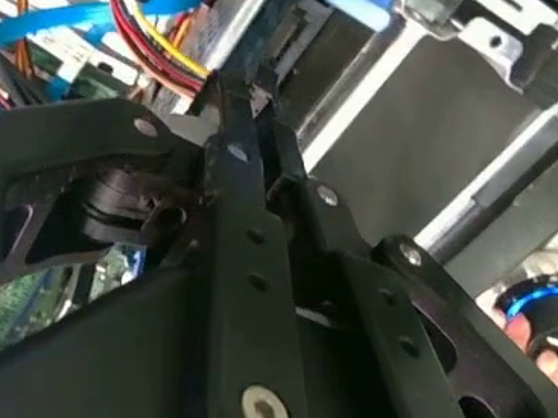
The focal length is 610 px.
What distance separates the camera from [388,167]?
0.25 meters

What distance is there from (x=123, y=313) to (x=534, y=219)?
13.3cm

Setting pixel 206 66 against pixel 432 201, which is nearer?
pixel 206 66

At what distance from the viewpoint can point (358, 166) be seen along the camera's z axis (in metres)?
0.28

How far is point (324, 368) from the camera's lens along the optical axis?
0.282ft

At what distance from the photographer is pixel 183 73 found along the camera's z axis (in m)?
0.16

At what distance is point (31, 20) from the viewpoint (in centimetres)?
18.3

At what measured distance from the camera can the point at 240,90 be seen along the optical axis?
0.14 metres

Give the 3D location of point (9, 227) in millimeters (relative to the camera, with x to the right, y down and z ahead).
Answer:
(-41, 3, 89)

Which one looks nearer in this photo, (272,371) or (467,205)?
(272,371)

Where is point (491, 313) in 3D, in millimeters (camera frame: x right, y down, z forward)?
(138, 67, 422)

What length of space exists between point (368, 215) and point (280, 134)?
11.1 cm

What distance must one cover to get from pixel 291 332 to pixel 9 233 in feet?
0.15

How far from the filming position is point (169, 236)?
0.11 metres

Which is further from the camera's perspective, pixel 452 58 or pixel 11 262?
pixel 452 58

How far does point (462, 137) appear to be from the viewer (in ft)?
0.69

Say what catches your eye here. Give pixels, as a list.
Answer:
- flat blue cable [47,22]

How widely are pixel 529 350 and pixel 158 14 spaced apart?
0.32 m
